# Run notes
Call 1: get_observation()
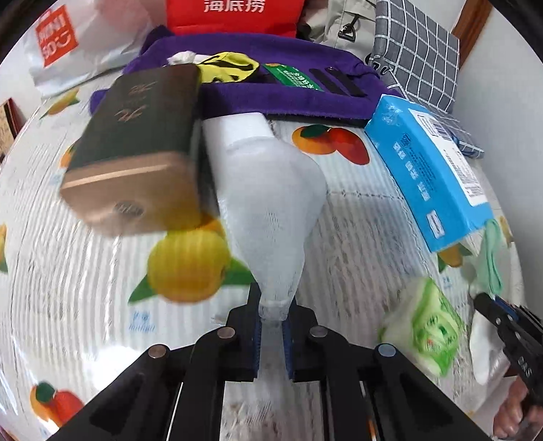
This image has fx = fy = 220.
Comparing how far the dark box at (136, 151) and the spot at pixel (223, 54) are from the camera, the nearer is the dark box at (136, 151).
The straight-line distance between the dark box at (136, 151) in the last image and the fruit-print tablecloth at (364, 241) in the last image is 6.4 inches.
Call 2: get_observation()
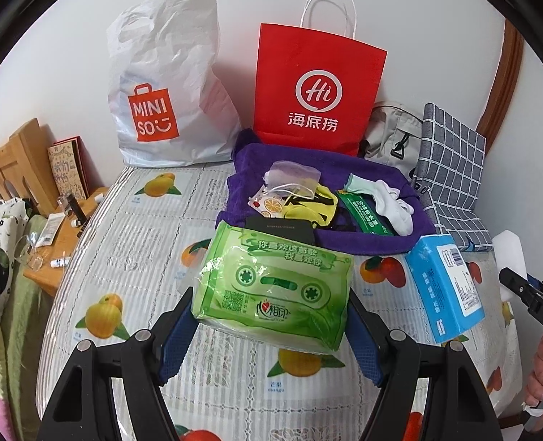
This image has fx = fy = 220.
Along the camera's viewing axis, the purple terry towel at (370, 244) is 11.4 inches out.
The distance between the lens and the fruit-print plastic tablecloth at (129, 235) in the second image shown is 11.2 inches.
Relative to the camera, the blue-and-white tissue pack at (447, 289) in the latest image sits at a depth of 8.6 inches.
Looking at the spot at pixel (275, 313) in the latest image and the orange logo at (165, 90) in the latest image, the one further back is the orange logo at (165, 90) in the latest image.
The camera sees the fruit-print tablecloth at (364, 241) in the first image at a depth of 6.3 inches.
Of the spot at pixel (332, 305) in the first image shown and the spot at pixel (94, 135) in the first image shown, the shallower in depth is the spot at pixel (94, 135) in the first image shown.
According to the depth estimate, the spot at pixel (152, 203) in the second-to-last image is 4.2 inches from the camera.
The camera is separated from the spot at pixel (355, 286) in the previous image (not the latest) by 5.6 inches.
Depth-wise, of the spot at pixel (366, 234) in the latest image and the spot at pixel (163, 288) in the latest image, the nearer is the spot at pixel (163, 288) in the latest image.
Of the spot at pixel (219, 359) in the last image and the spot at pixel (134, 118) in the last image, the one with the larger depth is the spot at pixel (134, 118) in the last image.
